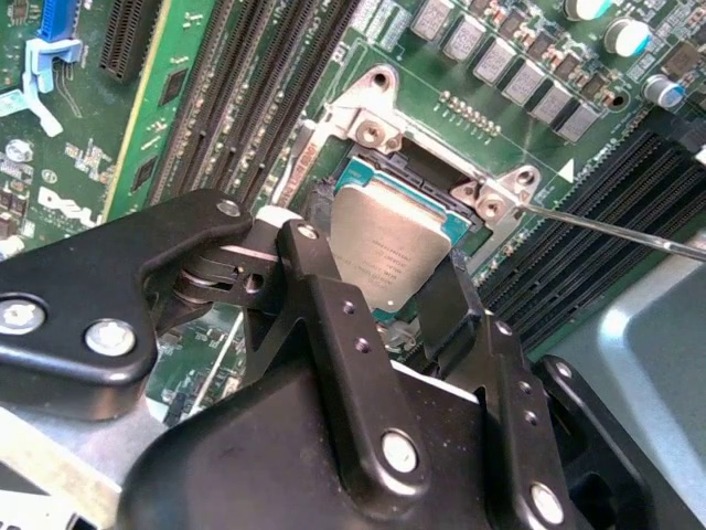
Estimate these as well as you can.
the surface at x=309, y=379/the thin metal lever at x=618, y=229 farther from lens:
The thin metal lever at x=618, y=229
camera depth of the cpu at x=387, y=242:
14.5 cm
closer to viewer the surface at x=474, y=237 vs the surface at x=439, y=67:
The surface at x=439, y=67
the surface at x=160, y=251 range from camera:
8.1 cm
